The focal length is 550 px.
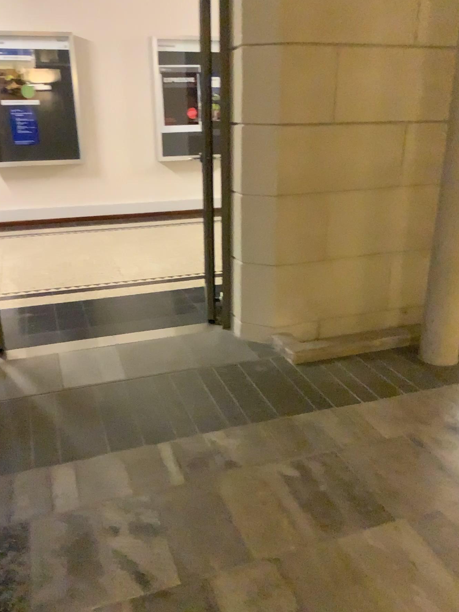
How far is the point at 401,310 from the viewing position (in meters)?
3.68

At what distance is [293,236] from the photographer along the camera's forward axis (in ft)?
10.6

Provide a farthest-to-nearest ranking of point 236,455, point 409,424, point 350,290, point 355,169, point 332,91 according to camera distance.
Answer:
point 350,290, point 355,169, point 332,91, point 409,424, point 236,455

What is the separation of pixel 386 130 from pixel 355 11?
0.66 meters

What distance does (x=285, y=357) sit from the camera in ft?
10.6

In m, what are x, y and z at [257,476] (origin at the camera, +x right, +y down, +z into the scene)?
(0.11, 0.69, 2.23)

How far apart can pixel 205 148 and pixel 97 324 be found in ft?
4.55

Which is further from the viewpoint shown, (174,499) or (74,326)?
(74,326)

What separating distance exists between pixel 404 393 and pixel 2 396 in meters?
2.08

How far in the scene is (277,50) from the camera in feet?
9.35

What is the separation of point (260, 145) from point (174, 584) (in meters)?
2.25

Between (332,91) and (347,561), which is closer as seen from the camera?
(347,561)

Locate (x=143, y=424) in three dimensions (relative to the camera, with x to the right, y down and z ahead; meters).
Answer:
(-0.40, 0.56, 2.58)

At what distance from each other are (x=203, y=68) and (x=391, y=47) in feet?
3.52

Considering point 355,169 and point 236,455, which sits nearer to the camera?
point 236,455

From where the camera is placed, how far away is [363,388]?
9.58 ft

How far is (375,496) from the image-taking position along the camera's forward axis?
2.12 metres

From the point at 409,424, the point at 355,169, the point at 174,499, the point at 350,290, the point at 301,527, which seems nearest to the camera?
the point at 301,527

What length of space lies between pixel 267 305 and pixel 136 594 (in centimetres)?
195

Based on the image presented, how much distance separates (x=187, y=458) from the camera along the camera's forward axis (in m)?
2.34

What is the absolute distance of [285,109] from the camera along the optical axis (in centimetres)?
296

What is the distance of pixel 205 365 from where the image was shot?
314cm

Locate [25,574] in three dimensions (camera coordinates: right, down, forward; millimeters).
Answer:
(-657, 862, 1756)
